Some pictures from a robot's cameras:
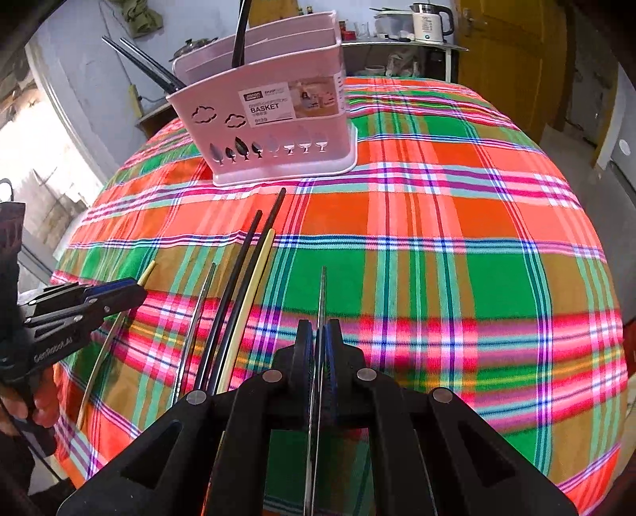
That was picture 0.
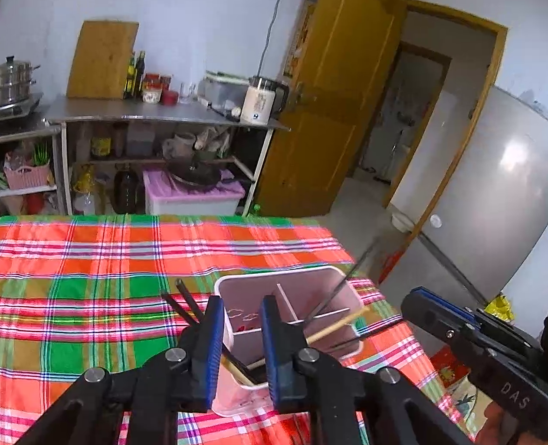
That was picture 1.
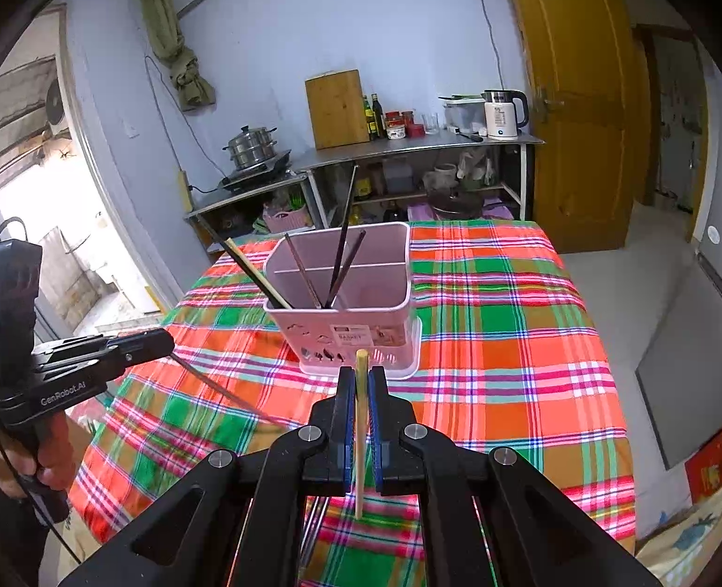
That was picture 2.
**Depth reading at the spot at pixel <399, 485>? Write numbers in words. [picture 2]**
sixty-four millimetres

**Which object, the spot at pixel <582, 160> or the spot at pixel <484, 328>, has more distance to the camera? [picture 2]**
the spot at pixel <582, 160>

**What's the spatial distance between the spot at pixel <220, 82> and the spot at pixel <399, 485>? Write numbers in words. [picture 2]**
two thousand seventeen millimetres

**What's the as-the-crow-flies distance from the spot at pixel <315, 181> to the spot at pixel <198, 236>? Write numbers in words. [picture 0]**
one hundred nine millimetres

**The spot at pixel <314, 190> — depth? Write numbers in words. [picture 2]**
one thousand two hundred ninety-two millimetres

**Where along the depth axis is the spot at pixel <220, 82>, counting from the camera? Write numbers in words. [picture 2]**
one thousand two hundred sixty-six millimetres

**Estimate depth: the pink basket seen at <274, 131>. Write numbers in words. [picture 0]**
one hundred seventy-four millimetres

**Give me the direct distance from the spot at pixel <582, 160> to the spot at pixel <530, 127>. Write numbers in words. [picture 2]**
three hundred seventy-eight millimetres

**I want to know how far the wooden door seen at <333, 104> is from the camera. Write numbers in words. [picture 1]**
one thousand five hundred ninety-nine millimetres

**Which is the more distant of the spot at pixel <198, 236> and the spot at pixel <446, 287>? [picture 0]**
the spot at pixel <198, 236>

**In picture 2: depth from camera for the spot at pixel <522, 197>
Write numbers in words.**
one thousand two hundred twenty-three millimetres

